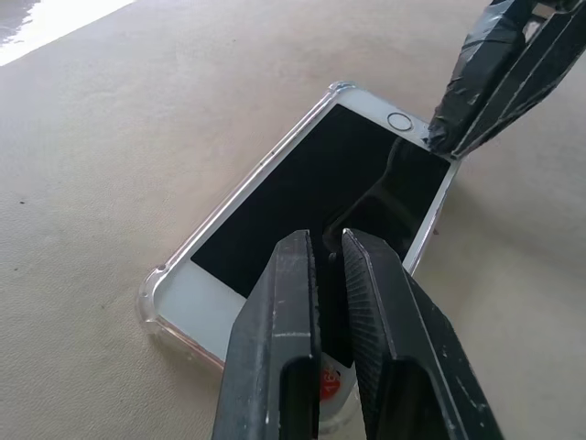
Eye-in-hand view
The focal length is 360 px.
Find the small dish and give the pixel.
not in the image
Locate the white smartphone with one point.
(311, 192)
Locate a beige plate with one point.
no beige plate visible
